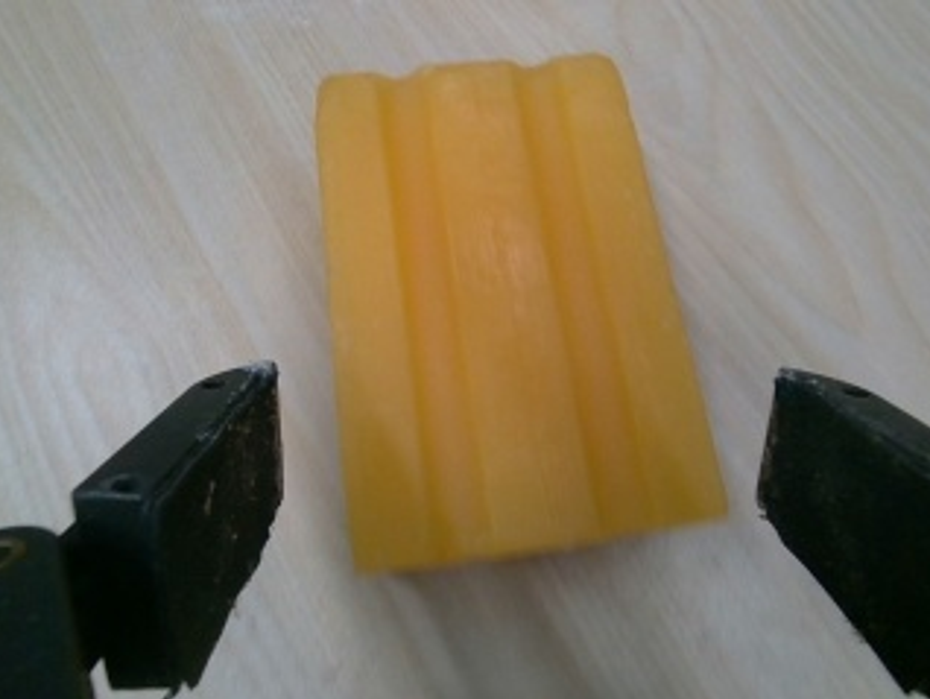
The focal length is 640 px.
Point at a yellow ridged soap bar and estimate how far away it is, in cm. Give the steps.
Location: (504, 293)
Opposite edges: (492, 62), (541, 550)
Size in the image = √((541 - 492)² + (550 - 62)²) = 490 px
Physical size ≈ 10.6 cm
Depth = focal length · physical size / size in the image = 640 · 10.6 / 490 = 13.8 cm
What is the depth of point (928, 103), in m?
0.176
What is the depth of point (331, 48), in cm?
17.8
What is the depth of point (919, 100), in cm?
17.6
